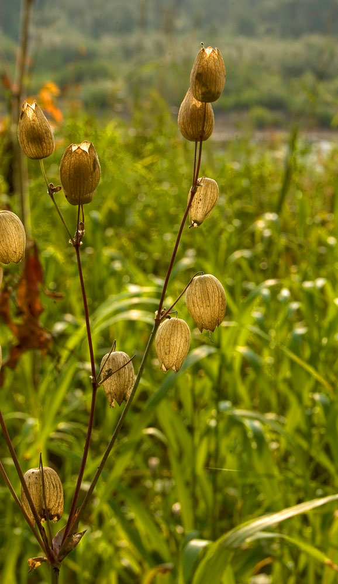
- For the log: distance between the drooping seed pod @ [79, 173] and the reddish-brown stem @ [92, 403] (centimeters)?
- ~6 cm
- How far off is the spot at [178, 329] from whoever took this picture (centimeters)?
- Estimated at 26 cm.
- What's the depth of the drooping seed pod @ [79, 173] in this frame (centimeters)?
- It's about 24 cm away.
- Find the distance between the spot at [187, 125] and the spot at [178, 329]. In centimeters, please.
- Close to 5 cm.
